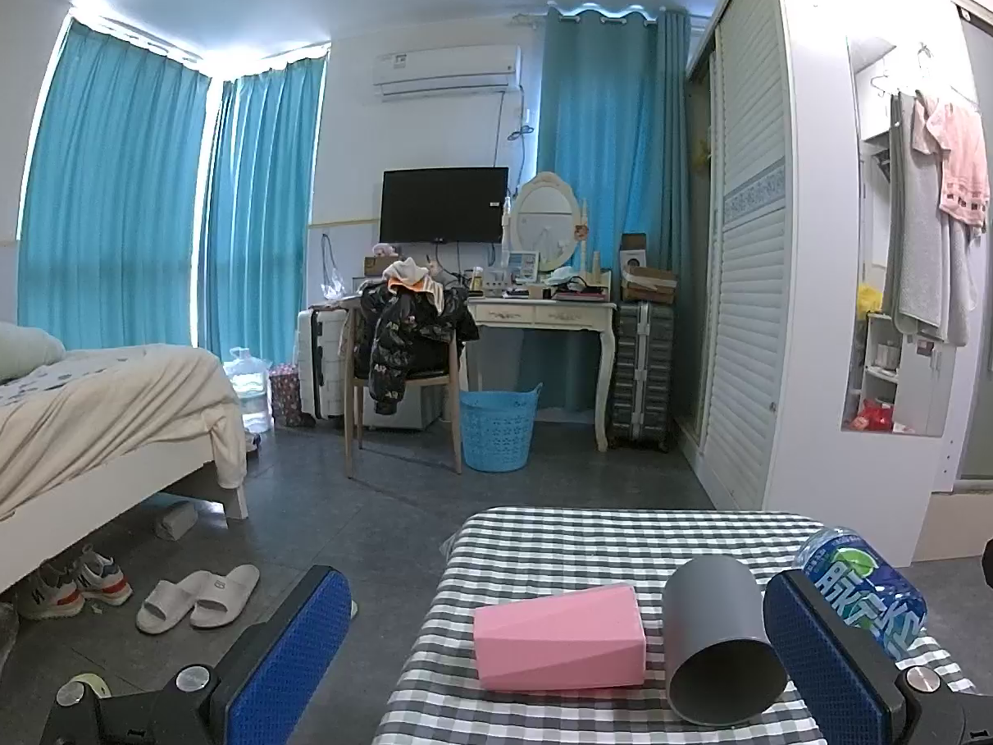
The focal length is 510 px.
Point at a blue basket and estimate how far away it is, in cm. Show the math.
Position in the image: (494, 419)
Edge pixels: (461, 431), (532, 427)
Size in pixels = sqrt((532 - 461)^2 + (431 - 427)^2) = 71 px
True size: about 29.3 cm
Distance = focal length * true size / size in pixels = 510 * 29.3 / 71 = 210.5 cm
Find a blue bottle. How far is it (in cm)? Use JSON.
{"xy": [872, 597], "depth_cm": 27.1}
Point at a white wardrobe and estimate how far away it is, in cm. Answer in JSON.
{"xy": [767, 441], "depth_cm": 128.9}
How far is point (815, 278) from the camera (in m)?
1.120
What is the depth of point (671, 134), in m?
2.349
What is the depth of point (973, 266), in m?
1.063
